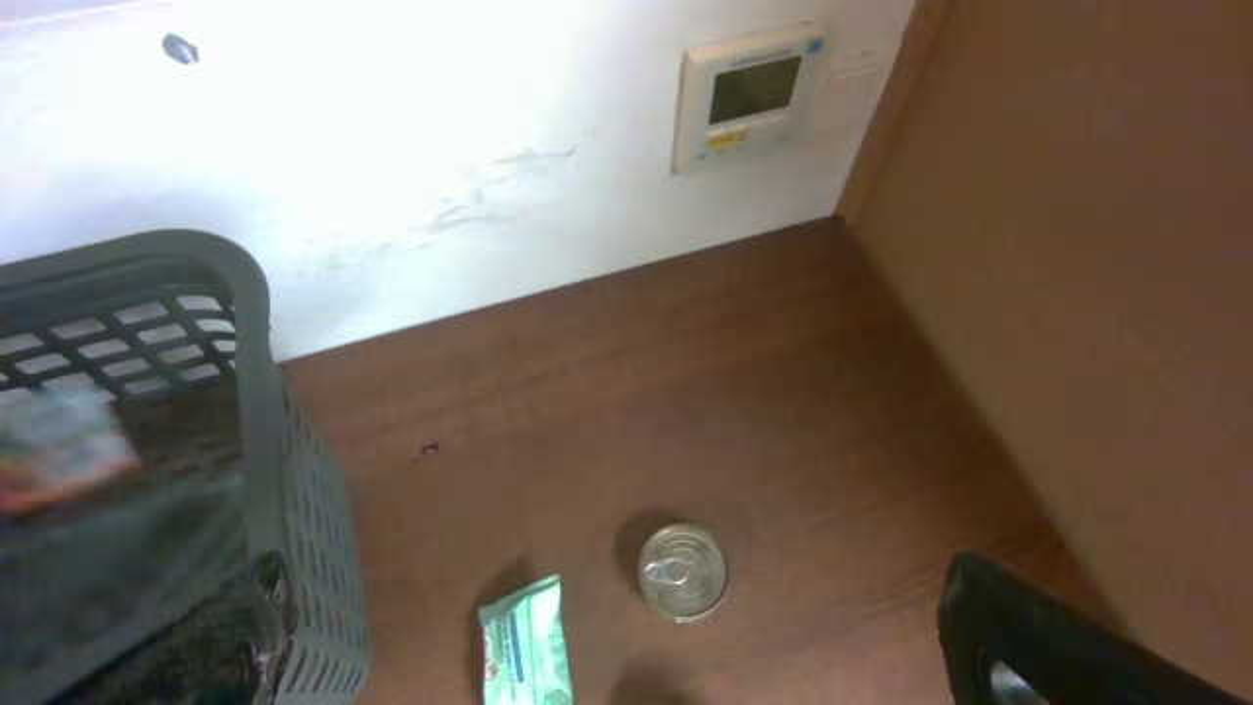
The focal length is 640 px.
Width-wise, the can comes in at 7.3 cm.
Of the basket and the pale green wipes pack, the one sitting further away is the pale green wipes pack.
